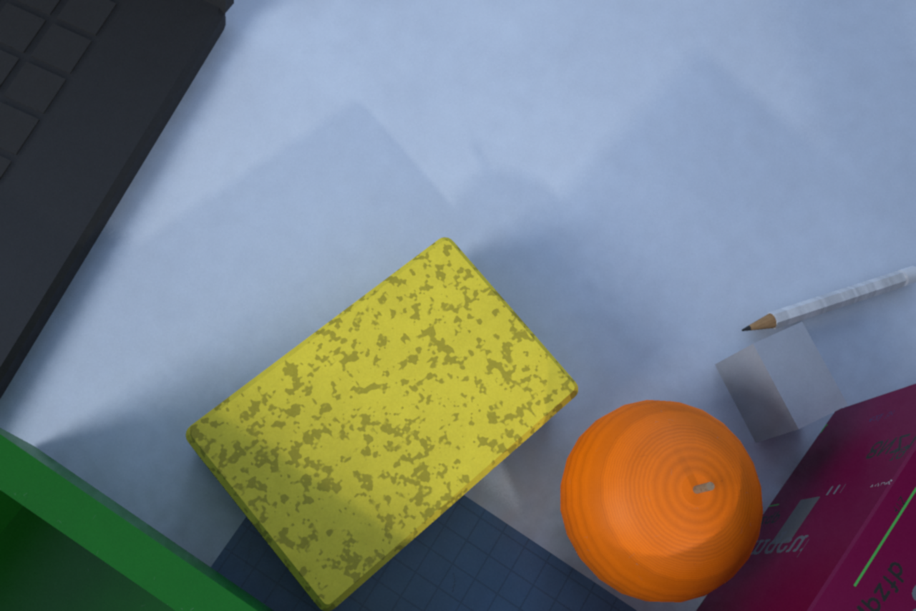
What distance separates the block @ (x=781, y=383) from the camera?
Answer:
331 millimetres
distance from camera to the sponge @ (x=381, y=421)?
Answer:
300 millimetres
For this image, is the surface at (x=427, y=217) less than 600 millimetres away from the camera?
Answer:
Yes
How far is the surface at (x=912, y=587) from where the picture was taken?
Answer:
269 millimetres
